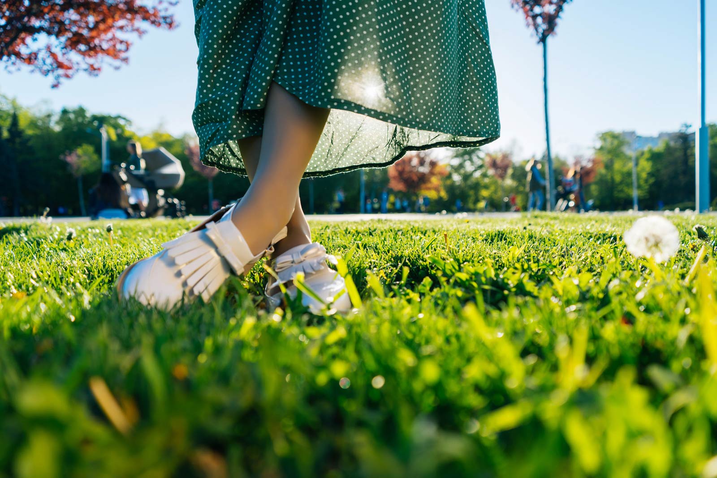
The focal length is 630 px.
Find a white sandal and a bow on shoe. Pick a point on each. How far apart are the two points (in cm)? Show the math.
White sandal: pixel (192, 263), depth ≈ 69.0 cm
Bow on shoe: pixel (303, 262), depth ≈ 77.7 cm
Offset in the image plane ≈ 11.4 cm
Depth offset = 77.7 - 69.0 = 8.7 cm
Total distance = √(offset in the image plane² + depth offset²) = √(11.4² + 8.7²) = 14.3 cm
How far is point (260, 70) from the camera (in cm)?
74.5
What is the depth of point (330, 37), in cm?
71.5
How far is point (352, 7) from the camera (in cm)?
72.1
